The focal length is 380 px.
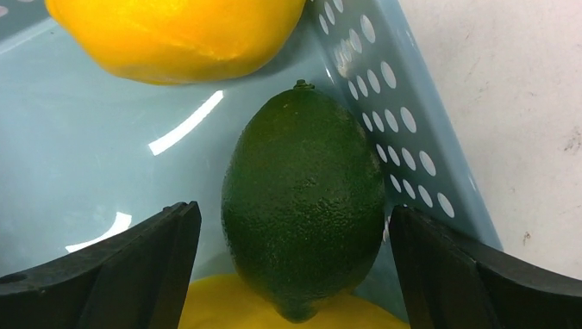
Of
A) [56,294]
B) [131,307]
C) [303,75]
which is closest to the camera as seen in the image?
[56,294]

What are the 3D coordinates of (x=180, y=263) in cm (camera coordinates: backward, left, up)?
(-12.8, 3.8, -3.4)

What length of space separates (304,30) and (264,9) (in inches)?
2.05

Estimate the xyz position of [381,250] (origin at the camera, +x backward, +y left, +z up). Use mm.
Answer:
(-187, -46, -43)

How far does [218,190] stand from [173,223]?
0.06m

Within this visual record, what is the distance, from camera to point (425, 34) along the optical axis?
177mm

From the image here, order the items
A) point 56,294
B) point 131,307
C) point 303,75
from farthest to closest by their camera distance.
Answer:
1. point 303,75
2. point 131,307
3. point 56,294

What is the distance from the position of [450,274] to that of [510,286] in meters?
0.03

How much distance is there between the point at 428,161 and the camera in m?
0.11

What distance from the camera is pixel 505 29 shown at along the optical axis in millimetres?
177

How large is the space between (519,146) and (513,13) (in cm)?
6.5

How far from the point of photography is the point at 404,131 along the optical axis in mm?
121

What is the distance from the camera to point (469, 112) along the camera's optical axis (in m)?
0.18

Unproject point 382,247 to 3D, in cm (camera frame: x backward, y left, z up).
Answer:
(-18.7, -4.6, -4.2)

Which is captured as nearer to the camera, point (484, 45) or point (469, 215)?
point (469, 215)

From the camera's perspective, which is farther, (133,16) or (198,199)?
(198,199)

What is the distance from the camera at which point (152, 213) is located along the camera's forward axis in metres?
0.18

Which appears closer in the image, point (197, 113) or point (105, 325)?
point (105, 325)

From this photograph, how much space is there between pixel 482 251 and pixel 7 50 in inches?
8.30

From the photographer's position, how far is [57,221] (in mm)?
185

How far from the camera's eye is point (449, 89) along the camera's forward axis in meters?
0.18

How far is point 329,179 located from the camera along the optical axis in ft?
0.40
